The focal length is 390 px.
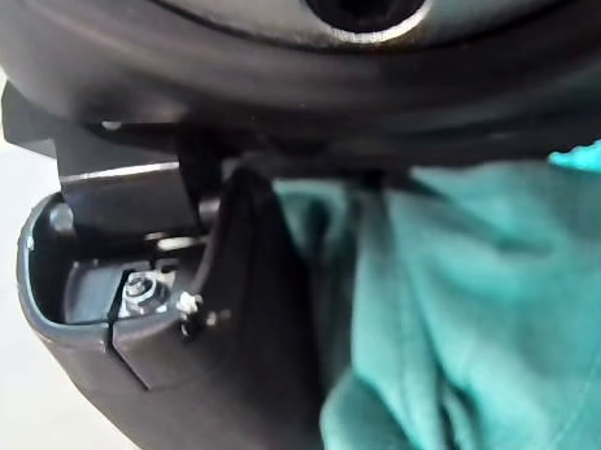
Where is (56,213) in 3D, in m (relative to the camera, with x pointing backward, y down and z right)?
(-0.071, -0.002, -0.042)

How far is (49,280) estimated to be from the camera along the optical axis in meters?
0.068

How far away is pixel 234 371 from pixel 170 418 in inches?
0.64

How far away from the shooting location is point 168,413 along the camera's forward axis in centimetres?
6.9

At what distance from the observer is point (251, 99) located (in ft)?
0.175

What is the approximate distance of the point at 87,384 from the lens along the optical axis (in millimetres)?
67

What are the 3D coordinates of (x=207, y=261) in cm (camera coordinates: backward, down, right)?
(-6.1, 0.6, -1.4)

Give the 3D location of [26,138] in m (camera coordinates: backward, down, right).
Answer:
(-0.068, -0.014, -0.044)

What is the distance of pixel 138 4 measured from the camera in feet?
0.154

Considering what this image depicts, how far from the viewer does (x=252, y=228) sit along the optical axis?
6.9 cm

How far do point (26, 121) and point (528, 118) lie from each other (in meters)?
0.078

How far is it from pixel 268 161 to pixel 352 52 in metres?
0.026

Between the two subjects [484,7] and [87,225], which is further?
[87,225]

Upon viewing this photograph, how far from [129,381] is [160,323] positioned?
0.049 feet

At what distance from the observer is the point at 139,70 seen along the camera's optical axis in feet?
0.168

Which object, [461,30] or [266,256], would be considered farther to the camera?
[266,256]

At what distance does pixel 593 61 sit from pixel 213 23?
4.6 cm

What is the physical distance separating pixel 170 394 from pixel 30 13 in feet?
0.183

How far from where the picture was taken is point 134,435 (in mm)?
76

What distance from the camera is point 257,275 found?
0.068m
